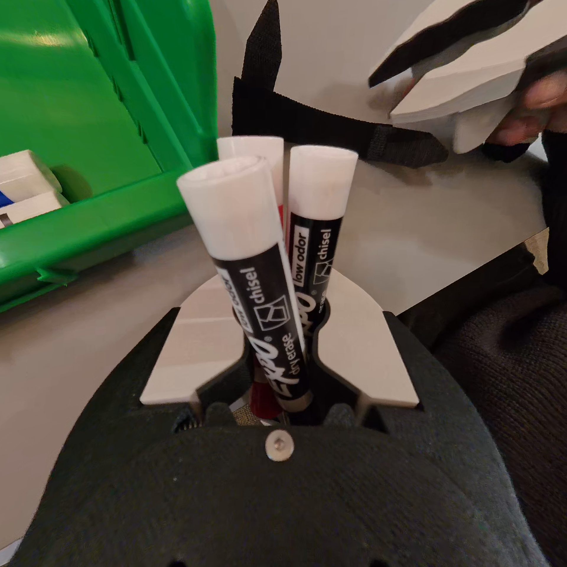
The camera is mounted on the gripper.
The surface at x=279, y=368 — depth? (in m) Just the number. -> 0.078
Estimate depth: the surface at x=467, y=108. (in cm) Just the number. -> 12.9
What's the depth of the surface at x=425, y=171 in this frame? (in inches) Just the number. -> 7.7
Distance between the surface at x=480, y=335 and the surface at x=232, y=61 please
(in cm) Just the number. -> 30.0
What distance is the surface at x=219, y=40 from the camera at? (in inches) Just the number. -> 5.7
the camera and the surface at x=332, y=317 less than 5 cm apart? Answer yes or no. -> no
